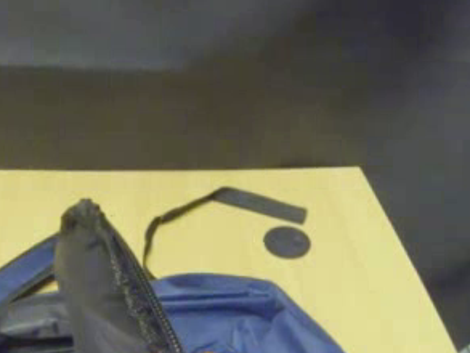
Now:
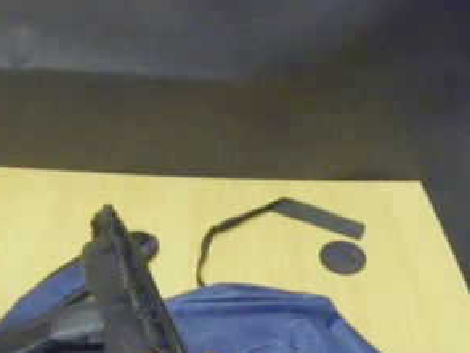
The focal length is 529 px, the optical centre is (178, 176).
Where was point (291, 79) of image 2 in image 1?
[225, 68]
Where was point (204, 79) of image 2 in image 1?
[140, 70]
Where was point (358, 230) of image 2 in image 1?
[301, 215]
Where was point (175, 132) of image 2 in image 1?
[113, 125]
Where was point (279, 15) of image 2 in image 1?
[213, 4]
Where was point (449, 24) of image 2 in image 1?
[381, 9]
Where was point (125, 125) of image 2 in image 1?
[64, 121]
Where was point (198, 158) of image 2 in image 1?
[136, 151]
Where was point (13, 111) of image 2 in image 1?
out of view
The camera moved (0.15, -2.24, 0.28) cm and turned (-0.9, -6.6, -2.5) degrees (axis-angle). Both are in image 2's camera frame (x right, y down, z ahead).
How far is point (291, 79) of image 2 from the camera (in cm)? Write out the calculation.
In image 1: (225, 68)
Lens distortion: too large to triangulate
Depth by eye ~ 58.5 cm
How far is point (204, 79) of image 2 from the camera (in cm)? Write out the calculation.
In image 1: (140, 70)
Lens distortion: too large to triangulate
Depth by eye ~ 59.8 cm
